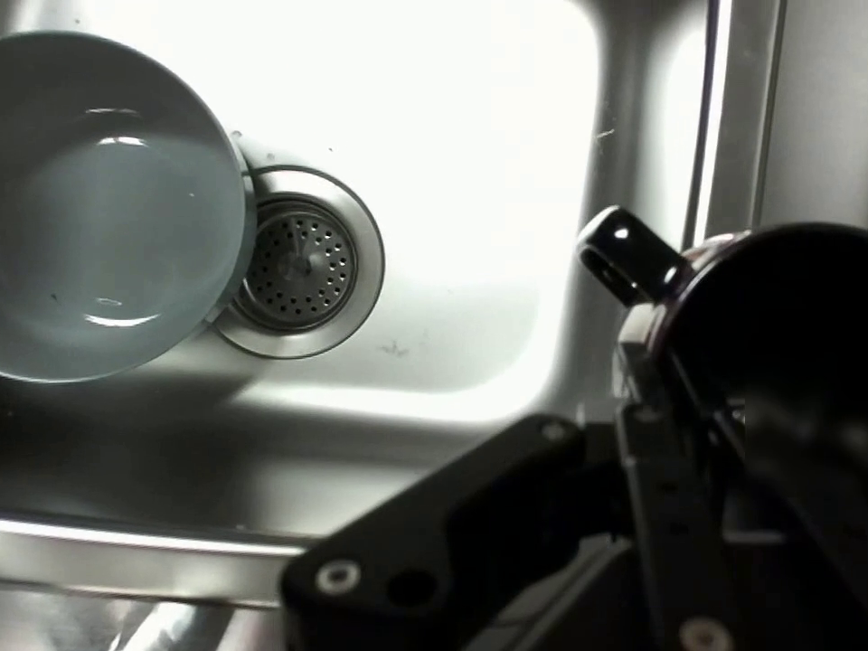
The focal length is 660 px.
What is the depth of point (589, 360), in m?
0.423
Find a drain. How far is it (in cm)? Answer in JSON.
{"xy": [298, 268], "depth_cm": 41.3}
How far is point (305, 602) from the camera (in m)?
0.081
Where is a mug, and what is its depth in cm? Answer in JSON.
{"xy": [832, 316], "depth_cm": 19.3}
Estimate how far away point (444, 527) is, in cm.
9.5
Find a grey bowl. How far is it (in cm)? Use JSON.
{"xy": [95, 217], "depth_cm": 39.8}
